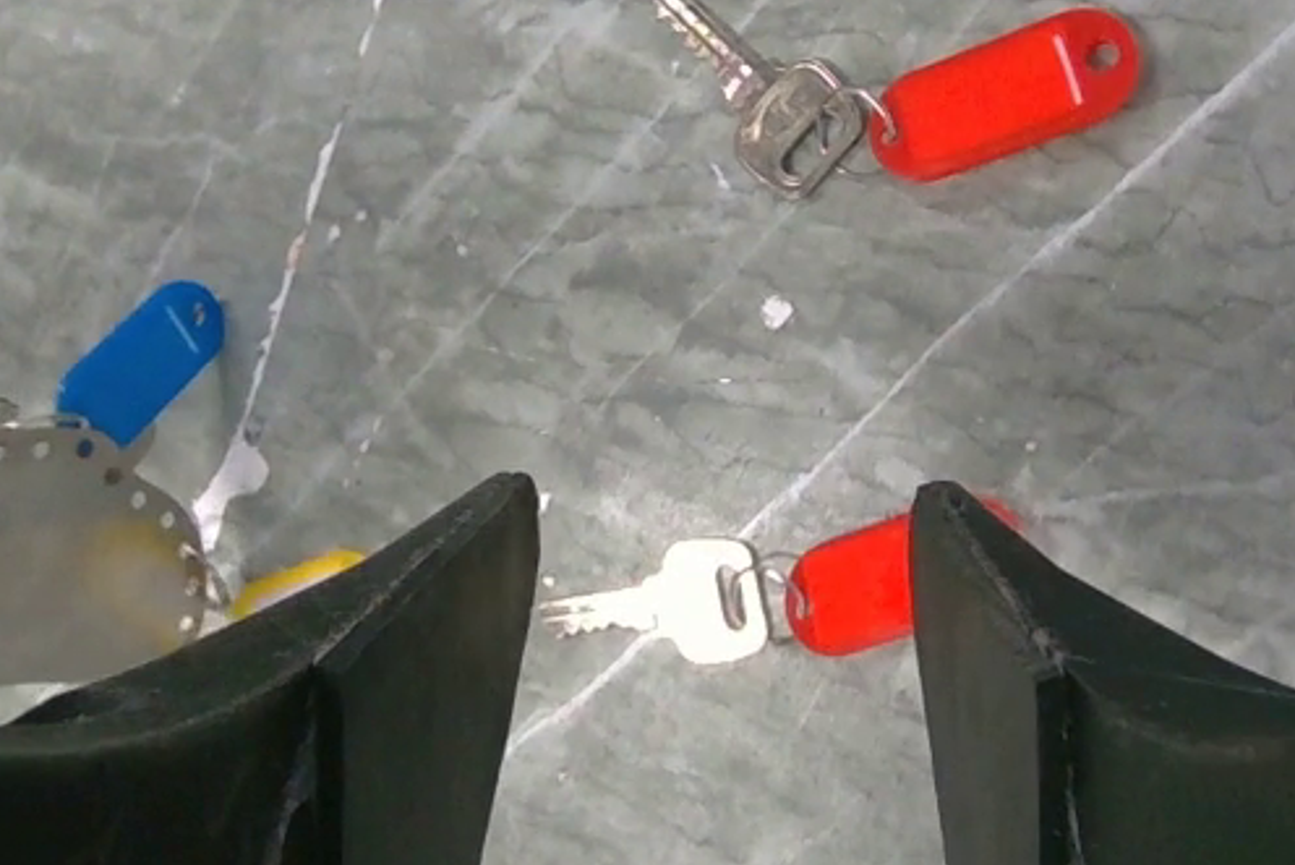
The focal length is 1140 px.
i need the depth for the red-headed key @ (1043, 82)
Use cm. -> about 19.9 cm
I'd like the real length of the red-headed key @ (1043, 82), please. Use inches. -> about 1.9 in
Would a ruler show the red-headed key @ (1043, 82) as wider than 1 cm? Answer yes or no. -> yes
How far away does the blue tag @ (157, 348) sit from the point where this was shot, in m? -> about 0.263 m
